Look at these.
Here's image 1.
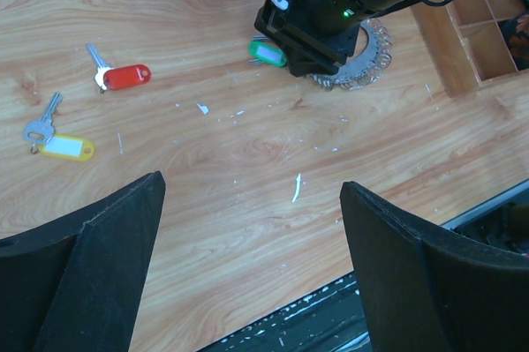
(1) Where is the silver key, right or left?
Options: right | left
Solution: left
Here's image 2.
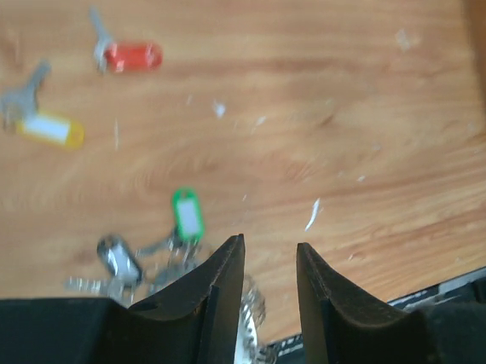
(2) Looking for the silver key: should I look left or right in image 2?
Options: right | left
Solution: left
